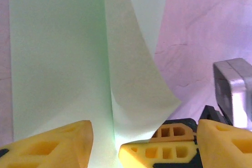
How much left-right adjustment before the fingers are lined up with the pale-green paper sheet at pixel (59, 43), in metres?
left: 0.04 metres

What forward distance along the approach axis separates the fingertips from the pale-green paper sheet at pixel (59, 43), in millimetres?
around 20 millimetres

